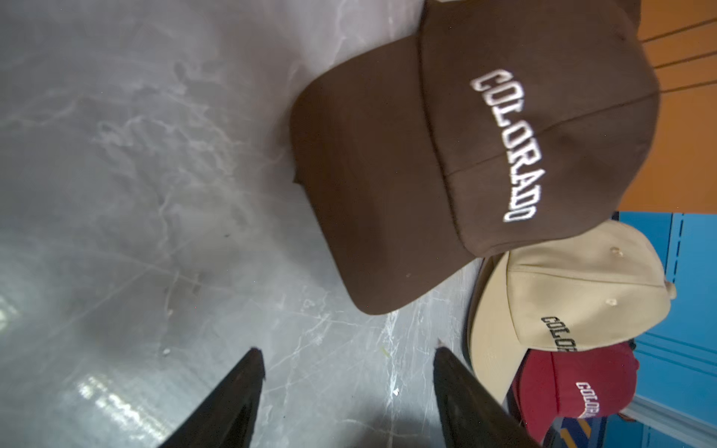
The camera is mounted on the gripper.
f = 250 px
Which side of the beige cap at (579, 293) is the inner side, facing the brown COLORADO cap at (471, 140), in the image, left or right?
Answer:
Left
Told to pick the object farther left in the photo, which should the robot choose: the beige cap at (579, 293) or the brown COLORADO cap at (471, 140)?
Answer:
The brown COLORADO cap
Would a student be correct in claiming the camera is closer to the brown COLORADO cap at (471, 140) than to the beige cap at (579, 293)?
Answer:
Yes
